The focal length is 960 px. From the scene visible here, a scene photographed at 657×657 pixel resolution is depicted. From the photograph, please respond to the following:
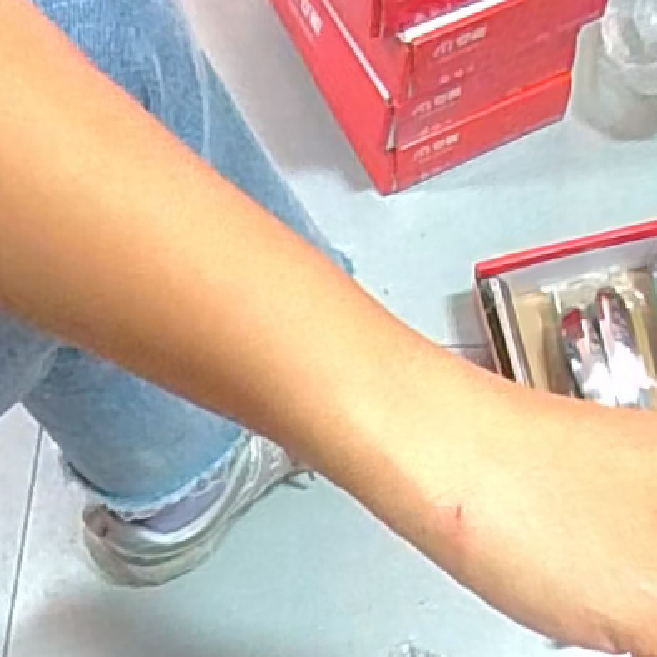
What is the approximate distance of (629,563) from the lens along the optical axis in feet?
0.547

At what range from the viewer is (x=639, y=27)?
0.748m

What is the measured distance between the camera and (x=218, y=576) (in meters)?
0.633

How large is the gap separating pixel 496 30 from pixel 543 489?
493mm

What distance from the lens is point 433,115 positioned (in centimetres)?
67.1

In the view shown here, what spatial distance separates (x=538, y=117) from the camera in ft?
2.396

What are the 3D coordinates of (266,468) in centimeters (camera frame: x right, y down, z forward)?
(-3.8, 8.8, 59.9)

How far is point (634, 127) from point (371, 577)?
407 mm

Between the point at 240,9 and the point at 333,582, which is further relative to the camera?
the point at 240,9

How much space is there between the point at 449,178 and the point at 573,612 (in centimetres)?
59.8

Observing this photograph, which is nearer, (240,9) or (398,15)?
(398,15)

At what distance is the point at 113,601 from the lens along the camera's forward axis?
2.073ft

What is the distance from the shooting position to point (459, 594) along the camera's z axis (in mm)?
607

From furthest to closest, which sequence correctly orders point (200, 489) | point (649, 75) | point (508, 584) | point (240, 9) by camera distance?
point (240, 9)
point (649, 75)
point (200, 489)
point (508, 584)

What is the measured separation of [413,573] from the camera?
0.618 m

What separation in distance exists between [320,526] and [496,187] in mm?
292

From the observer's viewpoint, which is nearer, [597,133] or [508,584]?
[508,584]

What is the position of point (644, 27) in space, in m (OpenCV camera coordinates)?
(0.248, -0.236, 0.744)

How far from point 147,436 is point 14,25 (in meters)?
0.264

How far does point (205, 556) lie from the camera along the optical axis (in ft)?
2.087

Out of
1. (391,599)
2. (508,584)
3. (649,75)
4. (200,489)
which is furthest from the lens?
(649,75)

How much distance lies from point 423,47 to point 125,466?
1.025 feet

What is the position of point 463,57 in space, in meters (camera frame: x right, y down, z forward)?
(0.087, -0.174, 0.617)
